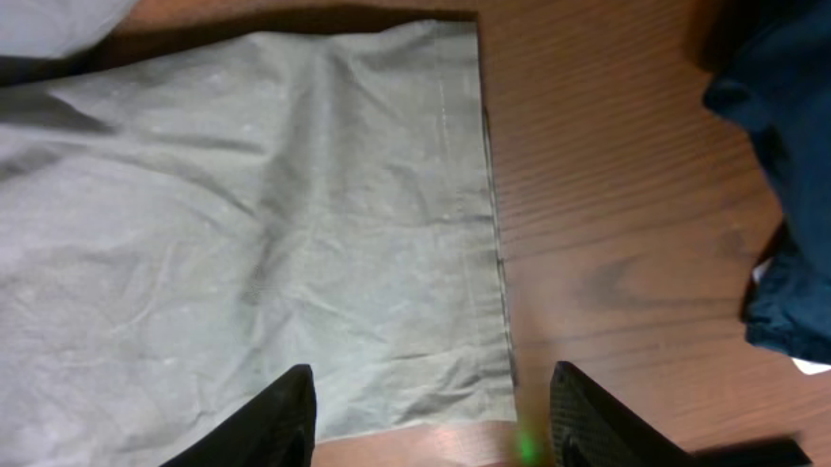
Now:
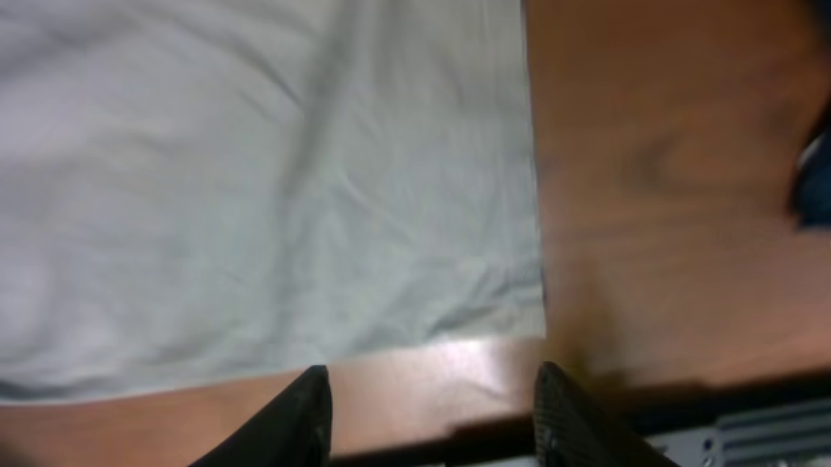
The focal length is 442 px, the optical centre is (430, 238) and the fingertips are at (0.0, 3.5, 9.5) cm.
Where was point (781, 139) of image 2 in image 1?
[732, 265]
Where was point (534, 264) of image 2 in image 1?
[504, 356]
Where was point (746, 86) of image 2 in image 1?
[699, 221]
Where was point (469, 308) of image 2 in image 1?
[440, 396]
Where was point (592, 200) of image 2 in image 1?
[556, 309]
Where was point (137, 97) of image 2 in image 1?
[84, 218]
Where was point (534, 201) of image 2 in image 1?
[502, 300]
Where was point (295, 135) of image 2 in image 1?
[254, 249]
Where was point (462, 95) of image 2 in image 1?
[424, 207]
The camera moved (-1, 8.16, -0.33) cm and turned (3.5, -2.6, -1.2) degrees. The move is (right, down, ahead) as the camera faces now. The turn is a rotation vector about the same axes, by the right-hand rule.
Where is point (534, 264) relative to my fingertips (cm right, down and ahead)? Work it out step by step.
Match in image 1: (504, 356)
Lens distortion: small
With the camera's turn undone = (504, 356) rotated by (-3.5, 2.6, 1.2) degrees = (524, 388)
Parallax in y = 388 − 264 = 124 px
Pixels from centre = 388 − 238 = 150 px
Depth = (focal length × move down − pixels from centre × move ahead) ÷ parallax = (442 × 8.16 − 150 × (-0.33)) ÷ 124 = (3606.72 − (-49.5)) ÷ 124 = 3656.22 ÷ 124 = 29.5 cm
Right of the camera = (x − centre x) × depth ÷ focal length = (534 − 430) × 29.5 ÷ 442 = 6.9 cm
Down from the camera = (y − centre y) × depth ÷ focal length = (264 − 238) × 29.5 ÷ 442 = 1.7 cm
Offset = (right, down, depth) − fingertips = (6.9, 1.7, 29.5) − (0.0, 3.5, 9.5) = (6.9, -1.8, 20.0) cm
If I closed now, would that point be between the fingertips? no
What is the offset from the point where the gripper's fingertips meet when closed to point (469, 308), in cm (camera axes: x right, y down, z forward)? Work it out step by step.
Match in image 1: (440, 396)
Lens distortion: small
With the camera's turn undone = (440, 396) rotated by (-3.5, 2.6, 1.2) degrees = (457, 428)
Parallax in y = 428 − 308 = 120 px
Pixels from centre = 428 − 238 = 190 px
Depth = (focal length × move down − pixels from centre × move ahead) ÷ parallax = (442 × 8.16 − 190 × (-0.33)) ÷ 120 = (3606.72 − (-62.7)) ÷ 120 = 3669.42 ÷ 120 = 30.6 cm
Right of the camera = (x − centre x) × depth ÷ focal length = (469 − 430) × 30.6 ÷ 442 = 2.7 cm
Down from the camera = (y − centre y) × depth ÷ focal length = (308 − 238) × 30.6 ÷ 442 = 4.8 cm
Offset = (right, down, depth) − fingertips = (2.7, 4.8, 30.6) − (0.0, 3.5, 9.5) = (2.7, 1.3, 21.1) cm
If I closed now, would that point be between the fingertips? no
